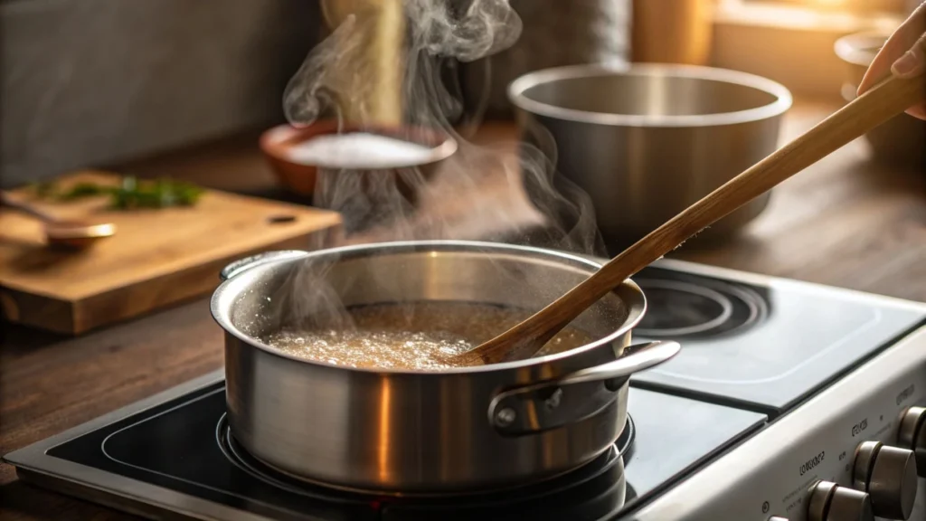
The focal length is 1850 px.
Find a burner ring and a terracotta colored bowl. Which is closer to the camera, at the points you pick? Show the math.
Burner ring: pixel (326, 488), depth ≈ 92.1 cm
Terracotta colored bowl: pixel (308, 174), depth ≈ 153.8 cm
Depths: 92.1 < 153.8
Answer: burner ring
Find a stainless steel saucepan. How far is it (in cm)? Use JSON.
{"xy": [433, 402], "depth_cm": 86.8}
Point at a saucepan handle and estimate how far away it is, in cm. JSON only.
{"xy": [572, 393], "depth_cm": 88.7}
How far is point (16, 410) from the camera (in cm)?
106.8
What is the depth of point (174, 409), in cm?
103.7
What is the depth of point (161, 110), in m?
1.815
